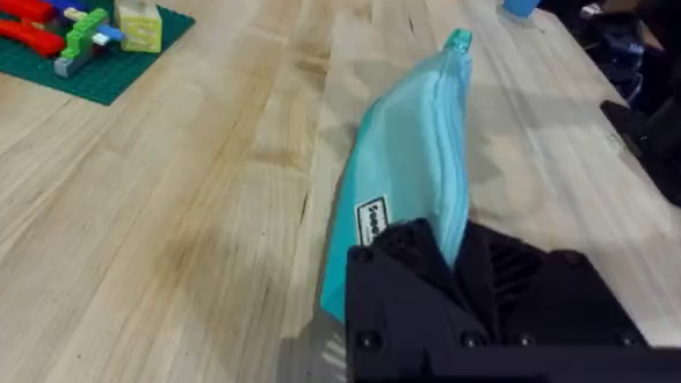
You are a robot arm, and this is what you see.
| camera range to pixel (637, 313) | 12 in |
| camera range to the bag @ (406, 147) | 9 in |
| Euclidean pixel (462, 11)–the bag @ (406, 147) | 23 in |
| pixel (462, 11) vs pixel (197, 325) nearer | pixel (197, 325) |
